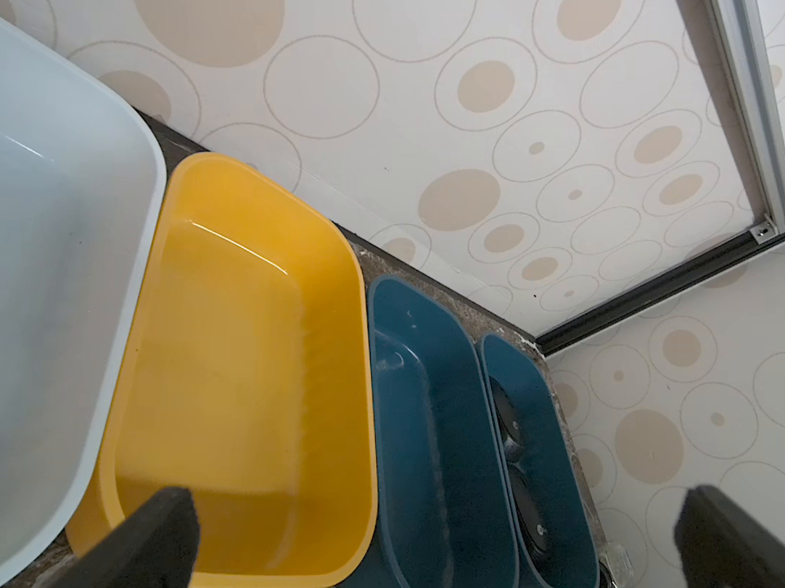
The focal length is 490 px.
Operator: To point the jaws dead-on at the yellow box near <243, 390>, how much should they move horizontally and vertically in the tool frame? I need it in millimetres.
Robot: 131 mm left and 152 mm down
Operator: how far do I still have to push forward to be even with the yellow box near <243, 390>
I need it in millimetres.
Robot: 193 mm
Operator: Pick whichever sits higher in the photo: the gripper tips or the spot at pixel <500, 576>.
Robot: the gripper tips
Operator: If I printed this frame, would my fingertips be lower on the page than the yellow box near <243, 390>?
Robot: yes
